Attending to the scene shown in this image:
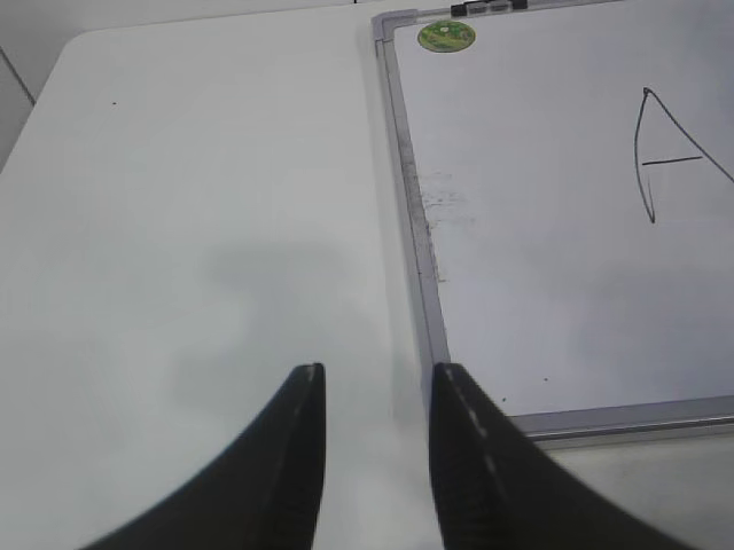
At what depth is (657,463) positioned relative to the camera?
11.65 inches

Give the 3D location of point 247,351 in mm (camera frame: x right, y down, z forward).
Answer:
(-76, 60, 357)

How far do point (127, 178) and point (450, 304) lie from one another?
0.946ft

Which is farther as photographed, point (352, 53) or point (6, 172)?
point (352, 53)

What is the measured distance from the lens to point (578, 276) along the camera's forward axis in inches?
14.16

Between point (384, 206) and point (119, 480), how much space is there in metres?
0.246

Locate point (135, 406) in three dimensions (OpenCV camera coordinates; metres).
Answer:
(-0.138, 0.090, 0.340)

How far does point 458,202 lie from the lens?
407 mm

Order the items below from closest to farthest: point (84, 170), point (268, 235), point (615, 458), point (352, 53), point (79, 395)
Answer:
point (615, 458), point (79, 395), point (268, 235), point (84, 170), point (352, 53)

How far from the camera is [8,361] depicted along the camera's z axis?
36.6cm

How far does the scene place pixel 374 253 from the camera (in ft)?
1.300

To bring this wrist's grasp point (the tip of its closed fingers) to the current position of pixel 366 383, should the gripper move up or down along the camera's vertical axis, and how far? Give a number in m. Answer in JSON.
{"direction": "down", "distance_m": 0.040}

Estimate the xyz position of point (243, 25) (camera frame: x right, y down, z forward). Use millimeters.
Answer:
(-130, -244, 599)

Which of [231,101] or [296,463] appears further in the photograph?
[231,101]

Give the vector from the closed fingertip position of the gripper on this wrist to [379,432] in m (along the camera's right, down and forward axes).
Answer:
(0.004, 0.064, 0.198)

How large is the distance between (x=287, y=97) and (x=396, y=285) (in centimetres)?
23.4

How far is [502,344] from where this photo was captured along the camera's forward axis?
33.6cm

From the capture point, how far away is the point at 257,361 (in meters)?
0.352

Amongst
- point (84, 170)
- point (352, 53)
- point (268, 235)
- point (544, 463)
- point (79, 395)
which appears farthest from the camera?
point (352, 53)

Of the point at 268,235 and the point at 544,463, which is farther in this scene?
the point at 268,235

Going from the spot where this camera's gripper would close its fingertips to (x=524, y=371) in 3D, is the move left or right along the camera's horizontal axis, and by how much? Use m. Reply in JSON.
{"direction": "right", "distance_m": 0.087}

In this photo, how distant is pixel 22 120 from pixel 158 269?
422mm

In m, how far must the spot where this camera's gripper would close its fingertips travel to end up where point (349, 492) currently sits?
0.200

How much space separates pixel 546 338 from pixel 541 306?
22 millimetres

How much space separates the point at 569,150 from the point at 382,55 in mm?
202

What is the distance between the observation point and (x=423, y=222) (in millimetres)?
398

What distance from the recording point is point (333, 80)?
20.76 inches
